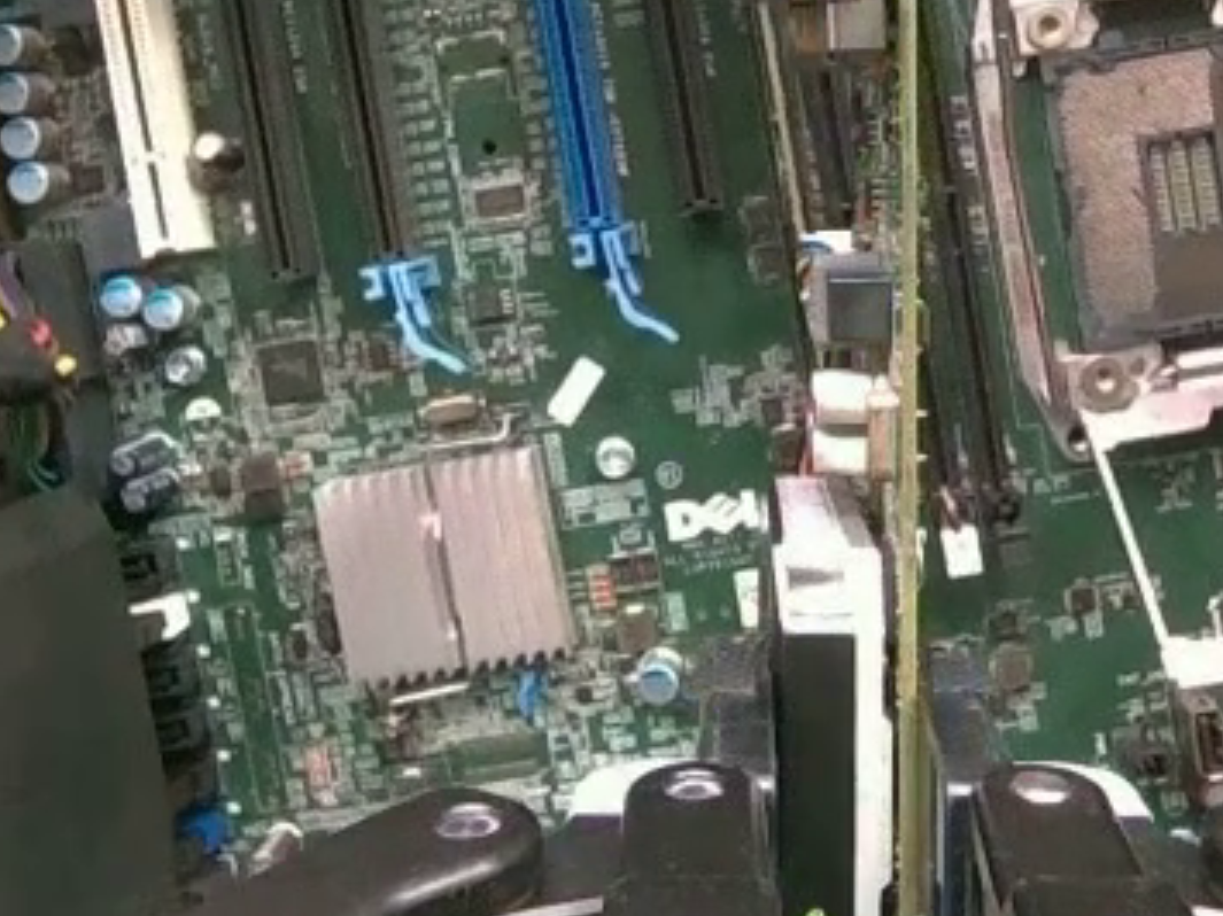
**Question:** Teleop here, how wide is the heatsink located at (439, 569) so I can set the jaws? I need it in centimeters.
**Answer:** About 4.5cm.

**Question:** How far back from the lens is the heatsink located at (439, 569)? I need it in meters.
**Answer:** Approximately 0.266m.

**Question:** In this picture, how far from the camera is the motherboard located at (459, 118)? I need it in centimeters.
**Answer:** That's 27.1cm.

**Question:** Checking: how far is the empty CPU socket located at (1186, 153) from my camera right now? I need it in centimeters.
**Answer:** 27.0cm, roughly.

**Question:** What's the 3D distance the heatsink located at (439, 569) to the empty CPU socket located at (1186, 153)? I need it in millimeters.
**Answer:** My estimate is 169mm.

